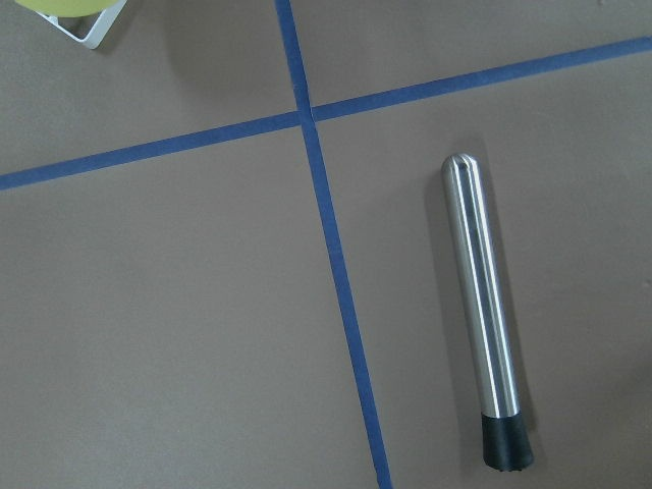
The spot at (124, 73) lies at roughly 314 mm from the camera.
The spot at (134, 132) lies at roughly 317 mm from the camera.
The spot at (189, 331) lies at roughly 328 mm from the camera.
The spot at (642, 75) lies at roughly 314 mm from the camera.
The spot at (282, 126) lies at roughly 316 mm from the camera.
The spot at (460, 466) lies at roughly 335 mm from the camera.
